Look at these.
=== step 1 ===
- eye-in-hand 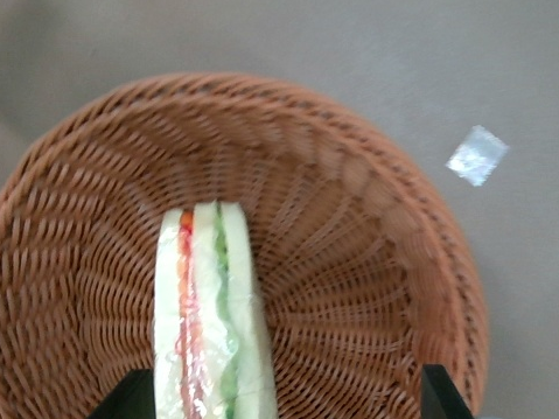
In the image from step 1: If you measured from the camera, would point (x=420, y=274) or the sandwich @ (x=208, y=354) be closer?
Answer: sandwich @ (x=208, y=354)
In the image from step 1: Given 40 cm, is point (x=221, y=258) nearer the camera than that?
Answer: yes
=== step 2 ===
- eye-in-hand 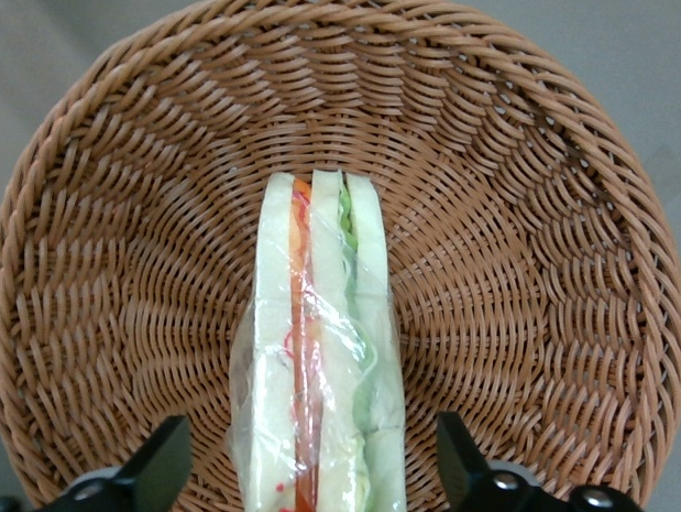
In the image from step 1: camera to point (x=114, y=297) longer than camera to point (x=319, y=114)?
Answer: yes
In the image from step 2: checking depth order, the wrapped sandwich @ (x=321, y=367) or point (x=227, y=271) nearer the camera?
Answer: wrapped sandwich @ (x=321, y=367)
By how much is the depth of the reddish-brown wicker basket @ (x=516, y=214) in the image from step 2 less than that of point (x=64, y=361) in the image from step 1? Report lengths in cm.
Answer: 10.8
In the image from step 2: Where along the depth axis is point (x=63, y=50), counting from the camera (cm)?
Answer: 22.9
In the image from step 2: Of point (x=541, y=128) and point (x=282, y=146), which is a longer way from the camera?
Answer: point (x=282, y=146)
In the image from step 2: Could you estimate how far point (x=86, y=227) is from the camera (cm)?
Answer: 20.3
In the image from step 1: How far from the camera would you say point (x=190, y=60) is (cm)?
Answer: 29.3
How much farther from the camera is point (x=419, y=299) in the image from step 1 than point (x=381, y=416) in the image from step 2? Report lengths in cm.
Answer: 13.3
